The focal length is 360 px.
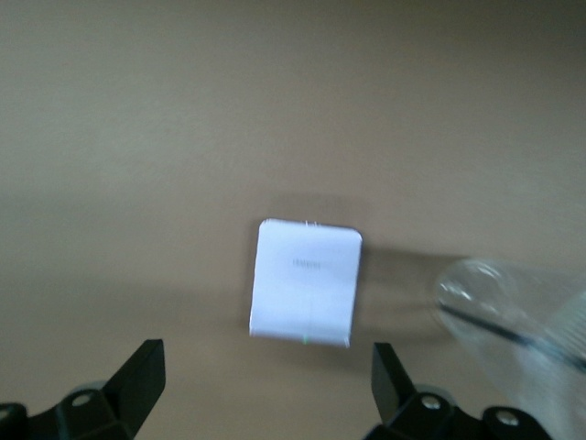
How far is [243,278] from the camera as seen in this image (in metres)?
0.272

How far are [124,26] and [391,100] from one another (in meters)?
0.206

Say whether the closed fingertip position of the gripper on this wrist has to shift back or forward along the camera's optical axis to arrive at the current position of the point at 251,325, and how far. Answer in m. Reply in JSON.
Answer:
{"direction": "forward", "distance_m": 0.097}

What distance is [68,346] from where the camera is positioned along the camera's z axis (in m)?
0.274

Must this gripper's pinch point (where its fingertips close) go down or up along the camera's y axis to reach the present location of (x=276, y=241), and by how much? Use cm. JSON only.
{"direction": "up", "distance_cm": 4.5}

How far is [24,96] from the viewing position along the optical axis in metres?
0.262

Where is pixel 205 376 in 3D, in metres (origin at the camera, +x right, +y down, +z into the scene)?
(-0.070, 0.121, 0.276)

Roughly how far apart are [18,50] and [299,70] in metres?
0.208

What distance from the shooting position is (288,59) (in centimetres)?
26.1

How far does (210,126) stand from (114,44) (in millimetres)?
93

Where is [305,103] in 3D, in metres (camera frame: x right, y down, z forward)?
(0.007, -0.088, 0.264)

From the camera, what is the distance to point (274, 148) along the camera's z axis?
0.266 metres

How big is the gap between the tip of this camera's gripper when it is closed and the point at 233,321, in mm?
118

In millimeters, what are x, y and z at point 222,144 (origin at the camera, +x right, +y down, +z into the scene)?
(-54, -58, 265)

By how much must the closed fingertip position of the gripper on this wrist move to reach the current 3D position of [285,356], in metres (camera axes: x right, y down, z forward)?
(0.003, 0.045, 0.112)

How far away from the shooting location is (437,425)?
94 millimetres

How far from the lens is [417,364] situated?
27.7 centimetres

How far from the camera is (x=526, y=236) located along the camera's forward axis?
27.0 centimetres

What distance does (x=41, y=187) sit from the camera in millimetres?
266

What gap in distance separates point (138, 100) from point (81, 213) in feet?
0.315

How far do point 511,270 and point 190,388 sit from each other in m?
0.266

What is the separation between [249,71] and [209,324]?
193 millimetres
